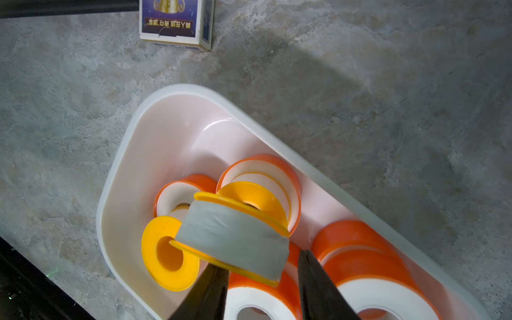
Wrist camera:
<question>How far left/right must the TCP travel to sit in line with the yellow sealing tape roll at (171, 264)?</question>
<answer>left 7.4 centimeters</answer>
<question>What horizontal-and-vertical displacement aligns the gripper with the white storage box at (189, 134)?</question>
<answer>left 6.7 centimeters / up 3.2 centimeters</answer>
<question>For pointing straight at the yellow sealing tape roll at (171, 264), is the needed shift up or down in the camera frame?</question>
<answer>down</answer>
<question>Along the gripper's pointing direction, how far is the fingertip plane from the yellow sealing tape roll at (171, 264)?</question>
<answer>3.3 centimeters</answer>
